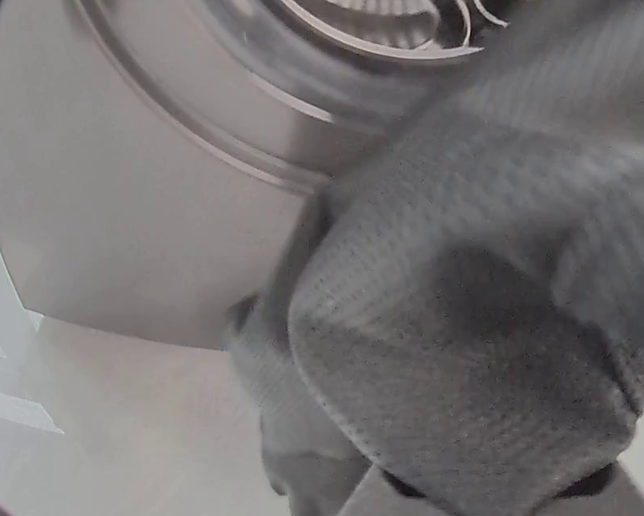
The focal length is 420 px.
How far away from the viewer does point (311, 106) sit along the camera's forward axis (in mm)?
257

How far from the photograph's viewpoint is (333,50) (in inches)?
10.02

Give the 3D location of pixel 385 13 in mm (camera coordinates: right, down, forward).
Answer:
(63, -300, 459)

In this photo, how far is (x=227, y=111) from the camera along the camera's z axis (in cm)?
26.4

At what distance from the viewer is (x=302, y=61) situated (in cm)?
23.7

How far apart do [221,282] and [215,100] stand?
0.16m

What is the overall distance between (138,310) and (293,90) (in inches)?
10.50

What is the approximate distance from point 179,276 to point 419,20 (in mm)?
406

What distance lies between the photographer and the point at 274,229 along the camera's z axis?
328mm

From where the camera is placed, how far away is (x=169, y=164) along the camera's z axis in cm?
28.8

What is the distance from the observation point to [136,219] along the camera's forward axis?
327 mm

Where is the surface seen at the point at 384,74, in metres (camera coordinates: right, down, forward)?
(0.036, -0.118, 0.255)

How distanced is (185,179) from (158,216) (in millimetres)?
45

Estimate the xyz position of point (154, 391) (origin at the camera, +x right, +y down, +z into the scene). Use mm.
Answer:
(-167, 133, 433)

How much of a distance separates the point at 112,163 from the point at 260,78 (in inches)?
4.92

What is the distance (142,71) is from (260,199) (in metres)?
0.11

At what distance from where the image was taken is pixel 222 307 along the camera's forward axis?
40.0cm

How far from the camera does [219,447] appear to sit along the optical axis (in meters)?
0.41
